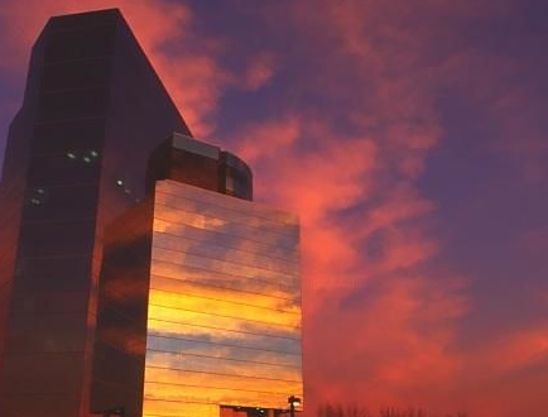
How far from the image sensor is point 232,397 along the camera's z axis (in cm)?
7579

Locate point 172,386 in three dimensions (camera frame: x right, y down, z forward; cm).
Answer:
(-1071, 1876, 7253)

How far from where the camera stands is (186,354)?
74.2m

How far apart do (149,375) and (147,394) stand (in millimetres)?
1932

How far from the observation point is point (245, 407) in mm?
76582

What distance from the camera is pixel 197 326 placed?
76065 millimetres

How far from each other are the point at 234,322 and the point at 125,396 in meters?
14.2

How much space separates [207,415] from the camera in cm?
7393

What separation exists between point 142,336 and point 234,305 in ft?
36.4

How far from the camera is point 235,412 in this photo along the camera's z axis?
77.6m

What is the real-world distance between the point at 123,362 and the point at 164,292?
33.1ft

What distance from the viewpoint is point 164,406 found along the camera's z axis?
71.4 metres

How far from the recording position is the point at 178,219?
79375 millimetres

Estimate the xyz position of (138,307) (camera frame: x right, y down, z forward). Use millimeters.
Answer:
(-14994, 11008, 76379)

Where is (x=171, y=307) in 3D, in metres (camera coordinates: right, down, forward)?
(-11.21, 10.85, 75.17)

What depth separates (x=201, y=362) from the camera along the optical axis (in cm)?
7477

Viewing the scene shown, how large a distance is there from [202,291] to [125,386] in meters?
13.3

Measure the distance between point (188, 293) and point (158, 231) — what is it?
25.5ft
